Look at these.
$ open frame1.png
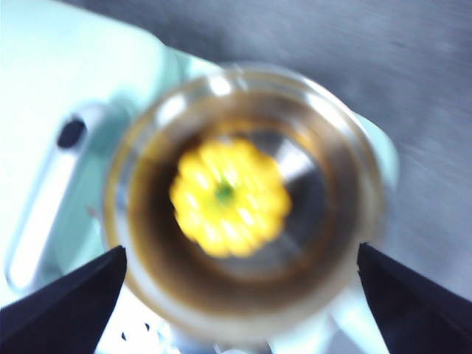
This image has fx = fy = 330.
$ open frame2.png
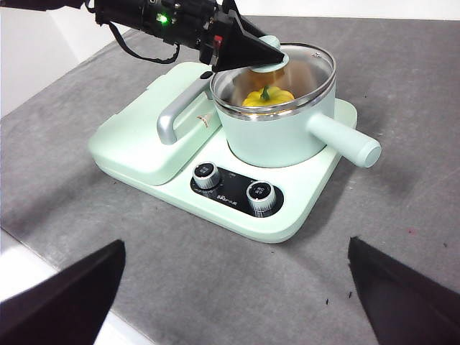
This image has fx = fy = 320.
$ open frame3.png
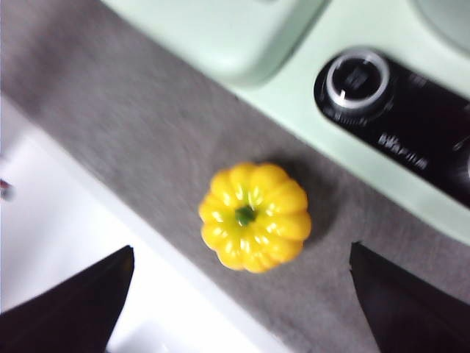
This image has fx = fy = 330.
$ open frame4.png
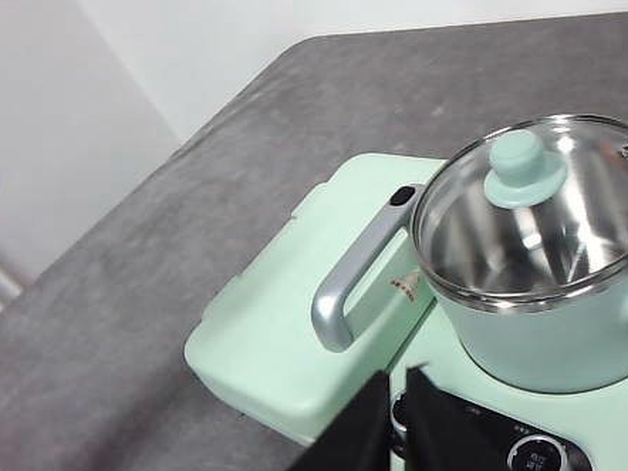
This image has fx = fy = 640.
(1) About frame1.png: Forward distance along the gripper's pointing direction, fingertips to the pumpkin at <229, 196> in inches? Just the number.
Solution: 3.5
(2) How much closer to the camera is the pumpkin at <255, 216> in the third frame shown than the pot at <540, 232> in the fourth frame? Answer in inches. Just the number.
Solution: 5.7
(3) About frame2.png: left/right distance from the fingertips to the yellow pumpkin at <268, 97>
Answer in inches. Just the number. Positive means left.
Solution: -1.8
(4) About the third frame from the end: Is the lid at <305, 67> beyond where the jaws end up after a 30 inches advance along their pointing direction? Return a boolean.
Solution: false
